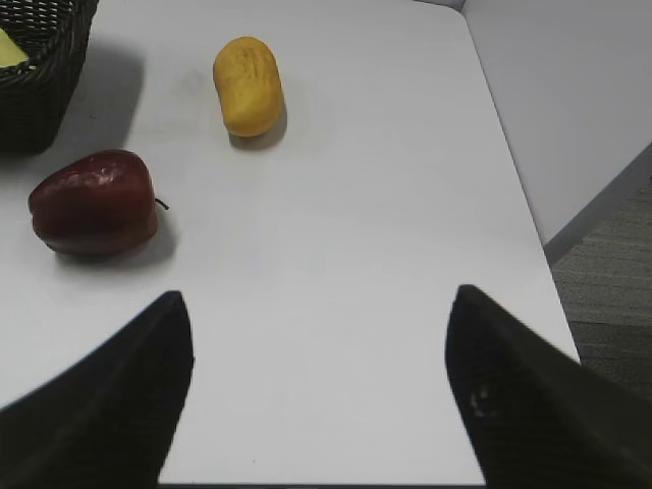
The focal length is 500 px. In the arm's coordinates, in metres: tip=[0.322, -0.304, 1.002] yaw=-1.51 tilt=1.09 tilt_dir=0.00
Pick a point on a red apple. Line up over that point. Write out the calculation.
Red apple: at (94, 202)
Spot straight below the gripper: below the picture
Error right in the picture ≈ -0.137 m
Error up in the picture ≈ 0.176 m
Picture right, in the arm's axes = (cos(yaw), sin(yaw)) = (cos(-1.51), sin(-1.51)) = (0.061, -0.998)
Picture up, in the arm's axes = (-sin(yaw), cos(yaw)) = (0.998, 0.061)
Move = error right × picture right + error up × picture up = -0.137 × (0.061, -0.998) + 0.176 × (0.998, 0.061) = (0.167, 0.147) m
Target = tip + move = (0.322, -0.304) + (0.167, 0.147) = (0.489, -0.157) m
Length of the move = √(0.167² + 0.147²) = 0.222 m
Lined up already (within 0.02 m)? 0.222 ≥ 0.02, so no
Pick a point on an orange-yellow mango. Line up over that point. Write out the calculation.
Orange-yellow mango: at (248, 85)
Spot straight below the gripper: below the picture
Error right in the picture ≈ -0.044 m
Error up in the picture ≈ 0.343 m
Picture right, in the arm's axes = (cos(yaw), sin(yaw)) = (cos(-1.51), sin(-1.51)) = (0.061, -0.998)
Picture up, in the arm's axes = (-sin(yaw), cos(yaw)) = (0.998, 0.061)
Move = error right × picture right + error up × picture up = -0.044 × (0.061, -0.998) + 0.343 × (0.998, 0.061) = (0.340, 0.065) m
Target = tip + move = (0.322, -0.304) + (0.340, 0.065) = (0.662, -0.239) m
Length of the move = √(0.340² + 0.065²) = 0.346 m
Lined up already (within 0.02 m)? 0.346 ≥ 0.02, so no
